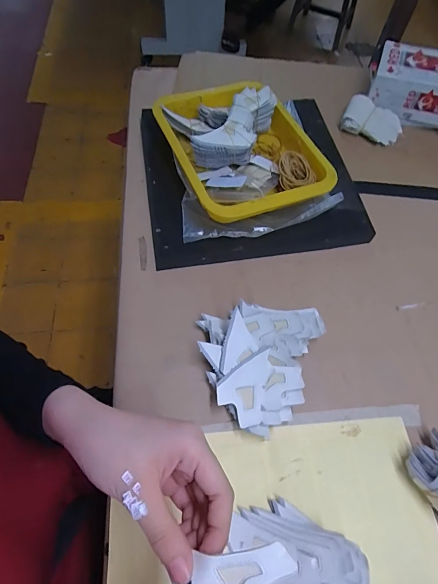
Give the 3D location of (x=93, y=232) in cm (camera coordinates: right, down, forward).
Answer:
(-45.1, -21.3, 126.8)

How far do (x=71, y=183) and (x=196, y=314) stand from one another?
1186mm

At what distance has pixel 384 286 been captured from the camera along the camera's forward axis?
0.476 meters

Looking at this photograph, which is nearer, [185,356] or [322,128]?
[185,356]

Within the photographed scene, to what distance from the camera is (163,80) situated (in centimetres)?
64.5

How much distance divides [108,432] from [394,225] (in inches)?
18.98

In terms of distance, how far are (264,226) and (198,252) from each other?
0.095 meters

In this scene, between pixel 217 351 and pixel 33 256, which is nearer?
pixel 217 351

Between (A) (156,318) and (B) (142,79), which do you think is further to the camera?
(B) (142,79)

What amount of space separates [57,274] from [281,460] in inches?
43.18

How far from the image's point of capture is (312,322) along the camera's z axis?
0.404 metres

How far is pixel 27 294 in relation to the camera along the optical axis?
3.958 ft

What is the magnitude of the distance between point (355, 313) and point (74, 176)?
1.300 metres

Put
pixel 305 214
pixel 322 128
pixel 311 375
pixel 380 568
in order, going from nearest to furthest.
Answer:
1. pixel 380 568
2. pixel 311 375
3. pixel 305 214
4. pixel 322 128

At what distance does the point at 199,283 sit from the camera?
1.501 feet

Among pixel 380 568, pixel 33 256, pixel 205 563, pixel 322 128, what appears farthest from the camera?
pixel 33 256

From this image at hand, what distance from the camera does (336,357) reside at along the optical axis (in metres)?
0.428

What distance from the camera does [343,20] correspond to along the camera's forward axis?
1.744m

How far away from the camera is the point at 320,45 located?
6.042ft

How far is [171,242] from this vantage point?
45.9 cm

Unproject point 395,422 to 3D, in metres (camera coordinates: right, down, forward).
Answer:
(0.194, 0.143, 0.389)

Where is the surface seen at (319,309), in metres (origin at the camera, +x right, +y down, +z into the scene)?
(0.130, 0.022, 0.458)

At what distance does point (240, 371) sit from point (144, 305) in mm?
145
